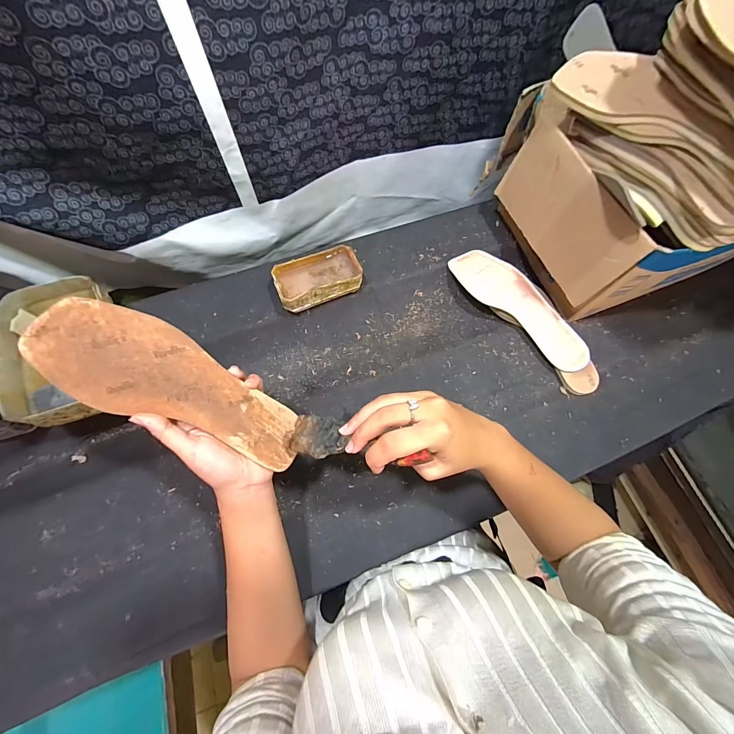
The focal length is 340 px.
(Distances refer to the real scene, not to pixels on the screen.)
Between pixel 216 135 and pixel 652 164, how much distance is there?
1.862ft

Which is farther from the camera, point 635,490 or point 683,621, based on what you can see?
point 635,490

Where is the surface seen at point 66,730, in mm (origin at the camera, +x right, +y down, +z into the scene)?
(-482, 582, 548)

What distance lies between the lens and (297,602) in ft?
1.176

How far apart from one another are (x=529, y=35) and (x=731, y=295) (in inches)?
21.06

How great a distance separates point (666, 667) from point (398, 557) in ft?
0.874

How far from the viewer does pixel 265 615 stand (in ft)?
1.075

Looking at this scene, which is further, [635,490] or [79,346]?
[635,490]

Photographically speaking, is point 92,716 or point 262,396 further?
point 92,716

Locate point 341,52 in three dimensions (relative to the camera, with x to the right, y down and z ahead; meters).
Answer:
(-0.038, -0.459, 0.499)

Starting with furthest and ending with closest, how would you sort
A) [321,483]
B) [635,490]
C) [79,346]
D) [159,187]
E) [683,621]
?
[635,490] → [159,187] → [321,483] → [79,346] → [683,621]

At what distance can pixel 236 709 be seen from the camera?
0.286m

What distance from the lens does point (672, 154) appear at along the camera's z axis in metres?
0.375

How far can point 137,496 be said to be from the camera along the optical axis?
0.430 meters

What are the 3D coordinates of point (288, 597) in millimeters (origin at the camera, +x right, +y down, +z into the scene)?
(-79, 231, 343)

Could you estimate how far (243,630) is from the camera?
13.02 inches

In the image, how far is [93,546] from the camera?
41.5cm

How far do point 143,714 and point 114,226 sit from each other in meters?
0.814

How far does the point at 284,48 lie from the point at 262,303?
335 mm

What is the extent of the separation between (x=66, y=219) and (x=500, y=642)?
740 millimetres

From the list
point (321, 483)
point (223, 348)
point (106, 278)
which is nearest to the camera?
point (321, 483)

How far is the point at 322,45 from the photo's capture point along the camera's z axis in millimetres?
478

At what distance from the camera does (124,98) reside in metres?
0.422
